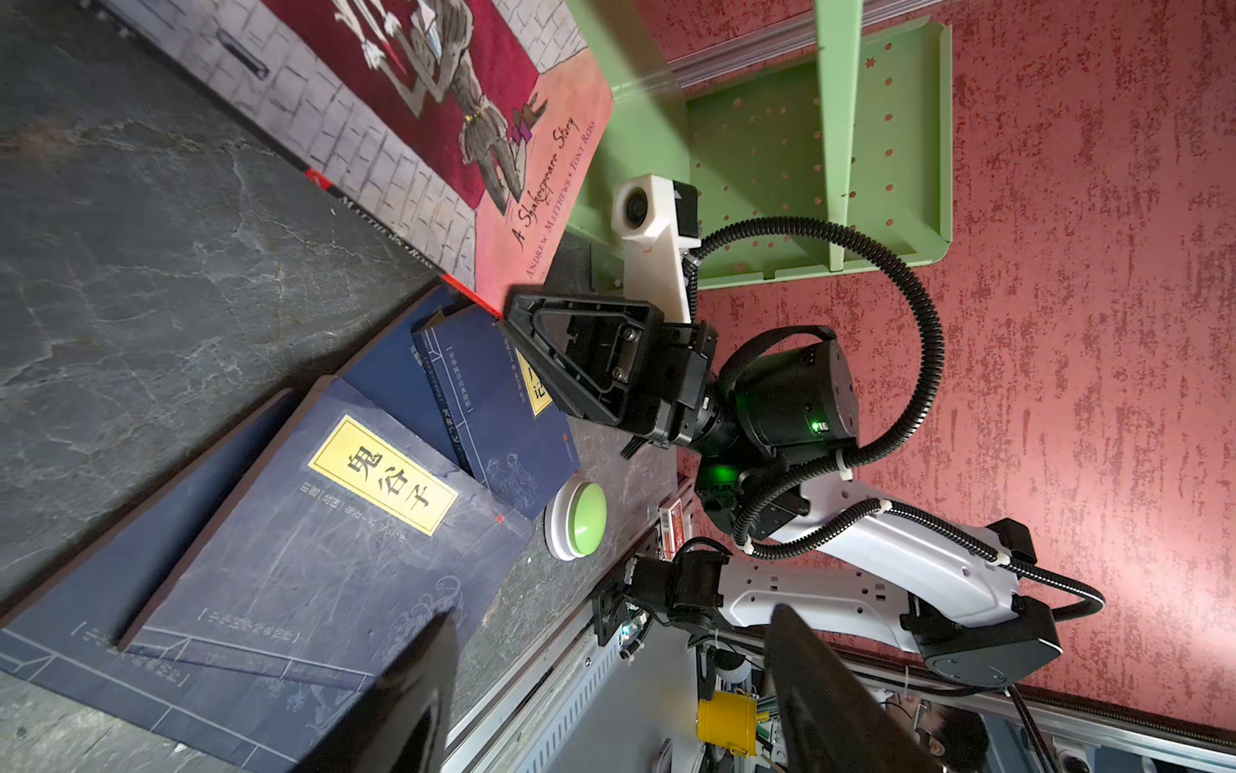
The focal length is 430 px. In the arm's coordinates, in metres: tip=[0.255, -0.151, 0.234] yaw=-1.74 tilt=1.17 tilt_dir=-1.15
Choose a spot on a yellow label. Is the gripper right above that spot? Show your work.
Yellow label: pixel (354, 457)
Where the gripper would land: (182, 524)
Offset right in the picture ≈ 0.065 m
Offset up in the picture ≈ 0.023 m
Picture right, in the arm's axes = (cos(yaw), sin(yaw)) = (cos(-1.74), sin(-1.74)) = (-0.168, -0.986)
Picture up, in the arm's axes = (-sin(yaw), cos(yaw)) = (0.986, -0.168)
Move = offset right × picture right + offset up × picture up = 0.065 × (-0.168, -0.986) + 0.023 × (0.986, -0.168) = (0.012, -0.068) m
Goal = tip + move = (0.255, -0.151) + (0.012, -0.068) = (0.267, -0.219) m
Length of the move = √(0.012² + (-0.068)²) = 0.069 m
Lined up (within 0.02 m)? 0.069 ≥ 0.02, so no
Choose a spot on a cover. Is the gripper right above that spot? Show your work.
Cover: pixel (255, 720)
Where the gripper would land: (182, 524)
Offset right in the picture ≈ 0.031 m
Offset up in the picture ≈ -0.095 m
Picture right, in the arm's axes = (cos(yaw), sin(yaw)) = (cos(-1.74), sin(-1.74)) = (-0.168, -0.986)
Picture up, in the arm's axes = (-sin(yaw), cos(yaw)) = (0.986, -0.168)
Move = offset right × picture right + offset up × picture up = 0.031 × (-0.168, -0.986) + (-0.095) × (0.986, -0.168) = (-0.099, -0.015) m
Goal = tip + move = (0.255, -0.151) + (-0.099, -0.015) = (0.156, -0.166) m
Length of the move = √((-0.099)² + (-0.015)²) = 0.100 m
Lined up (within 0.02 m)? 0.100 ≥ 0.02, so no
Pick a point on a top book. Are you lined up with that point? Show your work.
Top book: pixel (440, 108)
Where the gripper would land: (182, 524)
Offset right in the picture ≈ 0.023 m
Offset up in the picture ≈ 0.153 m
Picture right, in the arm's axes = (cos(yaw), sin(yaw)) = (cos(-1.74), sin(-1.74)) = (-0.168, -0.986)
Picture up, in the arm's axes = (-sin(yaw), cos(yaw)) = (0.986, -0.168)
Move = offset right × picture right + offset up × picture up = 0.023 × (-0.168, -0.986) + 0.153 × (0.986, -0.168) = (0.147, -0.048) m
Goal = tip + move = (0.255, -0.151) + (0.147, -0.048) = (0.402, -0.199) m
Length of the move = √(0.147² + (-0.048)²) = 0.155 m
Lined up (within 0.02 m)? 0.155 ≥ 0.02, so no
